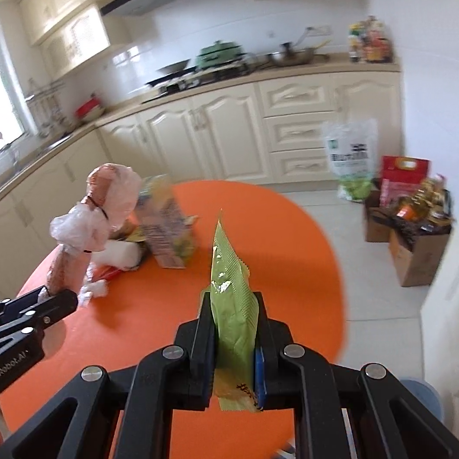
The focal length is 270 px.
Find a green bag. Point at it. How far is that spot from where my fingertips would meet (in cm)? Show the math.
Where the fingertips would meet: at (232, 303), depth ≈ 12.9 cm
Green bag: at (234, 302), depth ≈ 9.5 cm
Ahead = object depth - fingertip depth = 9.5 - 12.9 = -3.4 cm
Right of the fingertips ≈ 0.0 cm
Down from the fingertips ≈ -1.0 cm
Total distance = √(ahead² + right² + down²) = √((-3.4)² + 0.0² + (-1.0)²) = 3.5 cm
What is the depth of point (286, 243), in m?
0.351
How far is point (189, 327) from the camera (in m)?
0.093
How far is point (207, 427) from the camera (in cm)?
19.4
